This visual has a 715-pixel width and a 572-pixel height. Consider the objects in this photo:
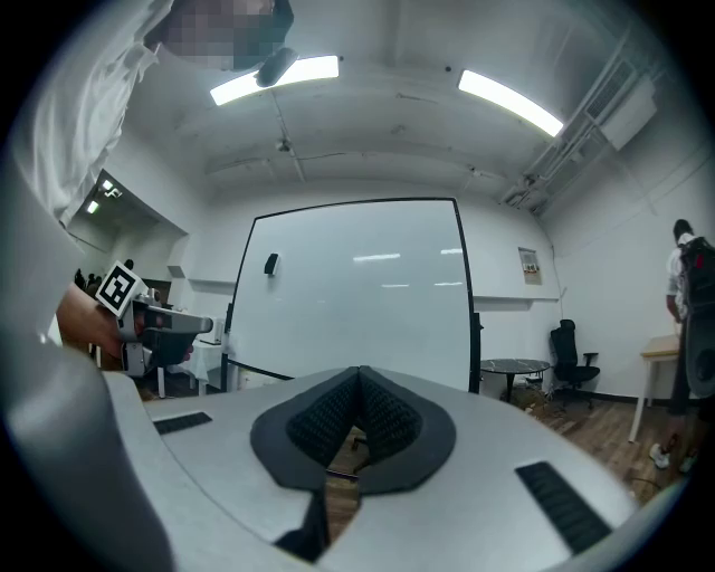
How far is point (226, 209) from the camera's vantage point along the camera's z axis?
218.5 cm

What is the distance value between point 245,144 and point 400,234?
8.877 feet

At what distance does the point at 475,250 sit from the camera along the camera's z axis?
1.914 meters

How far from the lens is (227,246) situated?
2025 millimetres

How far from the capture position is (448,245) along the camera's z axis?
70.1cm

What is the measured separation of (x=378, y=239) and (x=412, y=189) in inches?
76.41

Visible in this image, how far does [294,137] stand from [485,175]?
8.475 feet

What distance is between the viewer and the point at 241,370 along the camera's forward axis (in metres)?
1.658

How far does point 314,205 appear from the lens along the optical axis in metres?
2.139

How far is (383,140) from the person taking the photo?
1.791 m

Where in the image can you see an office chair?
[571,363]

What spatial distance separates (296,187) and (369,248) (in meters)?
2.194

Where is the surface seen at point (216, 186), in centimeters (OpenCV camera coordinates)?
(-252.2, -173.5, 218.0)

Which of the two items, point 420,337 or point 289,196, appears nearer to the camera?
point 420,337

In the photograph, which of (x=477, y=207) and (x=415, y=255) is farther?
(x=477, y=207)

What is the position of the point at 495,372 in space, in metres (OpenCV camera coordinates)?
(1.186, 0.770, 1.143)

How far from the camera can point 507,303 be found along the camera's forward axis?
5.884 ft

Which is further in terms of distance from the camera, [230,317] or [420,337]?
[230,317]

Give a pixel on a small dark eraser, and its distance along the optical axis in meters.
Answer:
[270, 265], 0.816 meters
